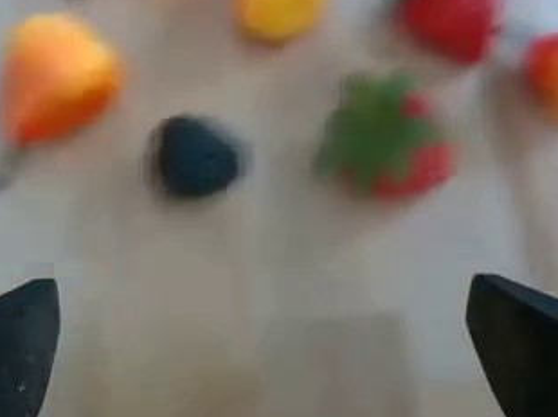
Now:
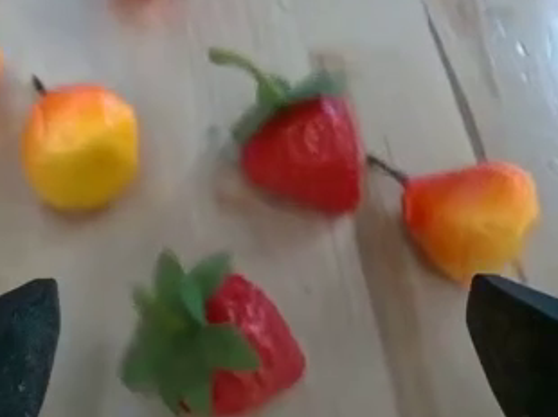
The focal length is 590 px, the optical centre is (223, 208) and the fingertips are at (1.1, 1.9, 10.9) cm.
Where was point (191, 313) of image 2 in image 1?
[394, 110]
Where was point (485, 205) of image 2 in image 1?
out of view
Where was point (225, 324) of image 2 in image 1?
[409, 125]
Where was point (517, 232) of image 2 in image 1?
out of view
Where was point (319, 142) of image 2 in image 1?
out of view
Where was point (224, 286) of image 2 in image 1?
[406, 98]
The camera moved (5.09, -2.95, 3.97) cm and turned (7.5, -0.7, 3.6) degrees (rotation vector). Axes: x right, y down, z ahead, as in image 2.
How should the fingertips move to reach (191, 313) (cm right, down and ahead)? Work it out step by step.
Match in image 1: (394, 110)
Lens distortion: small
With the camera's turn undone = (394, 110) rotated by (-7.5, 0.7, -3.6) degrees = (395, 177)
Parallax in x = 395 - 191 = 204 px
Pixels from centre = 395 - 223 = 172 px
Depth = (focal length * move right - pixels from centre * move ahead) / parallax = (590 * 5.09 - 172 * 3.97) / 204 = (3003.1 - 682.84) / 204 = 2320.26 / 204 = 11.4 cm
Right of the camera = (x - centre x) * depth / focal length = (191 - 223) * 11.4 / 590 = -0.6 cm
Down from the camera = (y - centre y) * depth / focal length = (313 - 208) * 11.4 / 590 = 2.0 cm
Offset = (right, down, depth) - fingertips = (-0.6, 2.0, 11.4) - (1.1, 1.9, 10.9) = (-1.7, 0.1, 0.5) cm
Would the fingertips close on that exact spot? yes
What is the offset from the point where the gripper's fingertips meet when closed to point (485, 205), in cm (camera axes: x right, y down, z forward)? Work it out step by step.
Match in image 1: out of view, so can't triangulate
Estimated depth: about 13.9 cm
Right of the camera = (x - centre x) * depth / focal length = (485 - 223) * 13.9 / 590 = 6.2 cm
Down from the camera = (y - centre y) * depth / focal length = (205 - 208) * 13.9 / 590 = -0.1 cm
Offset = (right, down, depth) - fingertips = (6.2, -0.1, 13.9) - (1.1, 1.9, 10.9) = (5.1, -2.0, 3.0) cm
Would the fingertips close on that exact spot? no
